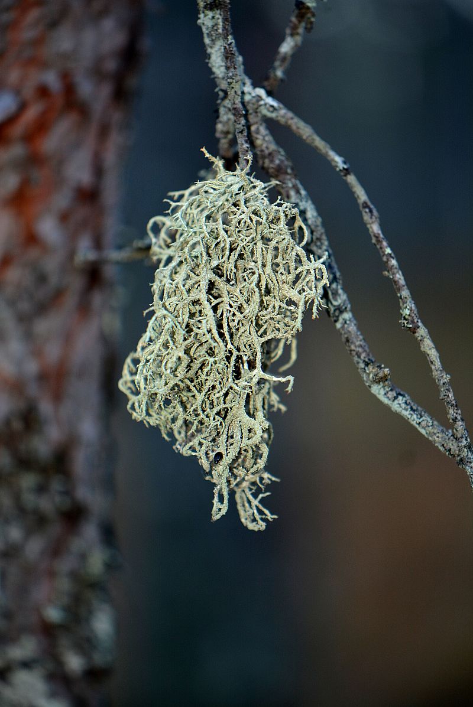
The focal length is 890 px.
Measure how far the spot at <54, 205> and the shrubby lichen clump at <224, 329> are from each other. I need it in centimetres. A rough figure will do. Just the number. 8
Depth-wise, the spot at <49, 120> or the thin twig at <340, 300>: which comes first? thin twig at <340, 300>
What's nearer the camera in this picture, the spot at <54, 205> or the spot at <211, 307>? spot at <211, 307>
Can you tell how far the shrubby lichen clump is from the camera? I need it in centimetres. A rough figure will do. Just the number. 17
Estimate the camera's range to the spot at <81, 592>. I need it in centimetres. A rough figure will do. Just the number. 23
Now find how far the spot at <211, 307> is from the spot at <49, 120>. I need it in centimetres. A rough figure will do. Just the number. 8
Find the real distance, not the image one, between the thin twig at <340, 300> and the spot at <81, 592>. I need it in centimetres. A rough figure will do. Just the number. 11
